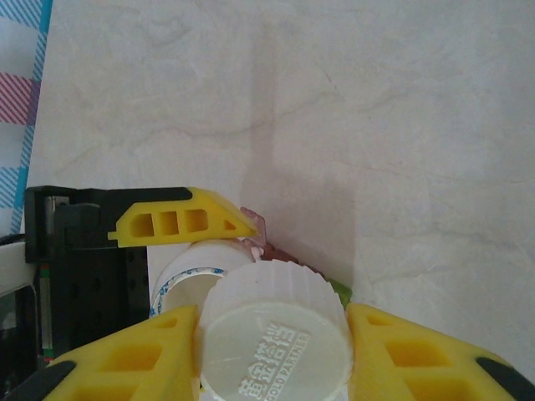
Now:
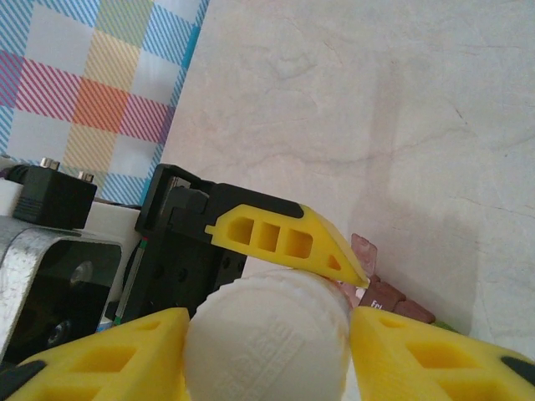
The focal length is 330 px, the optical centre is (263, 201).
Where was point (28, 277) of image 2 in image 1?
moved
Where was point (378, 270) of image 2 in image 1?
[270, 238]
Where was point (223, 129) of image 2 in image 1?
[100, 104]
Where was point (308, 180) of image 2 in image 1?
[196, 155]
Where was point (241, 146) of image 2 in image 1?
[122, 123]
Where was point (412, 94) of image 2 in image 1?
[286, 60]
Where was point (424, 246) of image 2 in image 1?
[309, 210]
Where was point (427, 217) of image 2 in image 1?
[309, 182]
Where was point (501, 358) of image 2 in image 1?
on the gripper
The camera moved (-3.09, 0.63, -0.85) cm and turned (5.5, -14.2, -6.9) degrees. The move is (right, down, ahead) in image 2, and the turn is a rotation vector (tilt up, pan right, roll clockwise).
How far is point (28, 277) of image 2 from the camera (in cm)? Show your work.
Match in image 1: it moved, so can't triangulate
Depth ~ 8.0 cm
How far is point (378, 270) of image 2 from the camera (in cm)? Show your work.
Match in image 1: (270, 238)
Lens distortion: small
Corrected for the turn = (270, 238) rotated by (-5.5, 14.2, 6.9) degrees = (348, 278)
Parallax in x = 348 - 378 = -30 px
Pixels from centre = 348 - 263 = 85 px
Depth = (focal length * move right - pixels from centre * move ahead) / parallax = (330 * (-3.09) - 85 * (-0.85)) / (-30) = (-1019.7 - (-72.25)) / (-30) = -947.45 / (-30) = 31.6 cm
